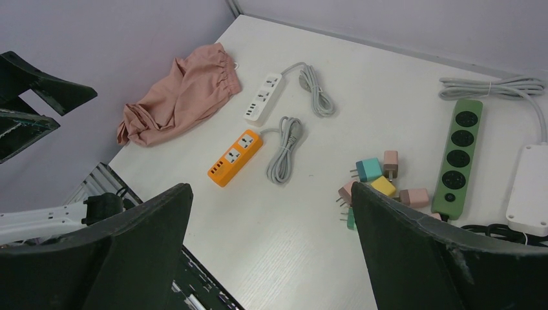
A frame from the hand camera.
Input: For the orange socket strip to have a smaller x coordinate than the plug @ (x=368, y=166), which way must the x-axis increase across the image: left or right?
Output: right
Input: If you push the plug toward the centre of the photo, on which side of it are you, left or right?
Output: right
